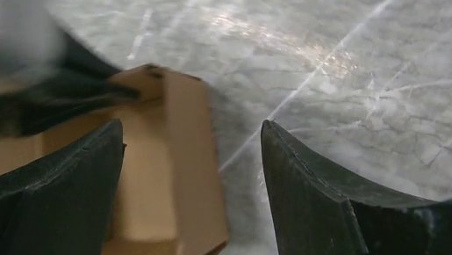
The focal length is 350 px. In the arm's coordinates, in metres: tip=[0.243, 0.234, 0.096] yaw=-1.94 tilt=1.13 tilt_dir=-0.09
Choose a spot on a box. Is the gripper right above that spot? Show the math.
Box: pixel (168, 230)
Going straight down, the gripper lands at: (263, 134)
Gap right in the picture ≈ -0.073 m
Gap up in the picture ≈ -0.067 m
Picture right, in the arm's axes = (cos(yaw), sin(yaw)) = (cos(-1.94), sin(-1.94)) = (-0.361, -0.933)
Picture up, in the arm's axes = (-sin(yaw), cos(yaw)) = (0.933, -0.361)
Move = gap right × picture right + gap up × picture up = -0.073 × (-0.361, -0.933) + (-0.067) × (0.933, -0.361) = (-0.036, 0.092) m
Target = tip + move = (0.243, 0.234) + (-0.036, 0.092) = (0.207, 0.326) m
Length of the move = √((-0.036)² + 0.092²) = 0.099 m
Lined up (within 0.02 m)? 0.099 ≥ 0.02, so no
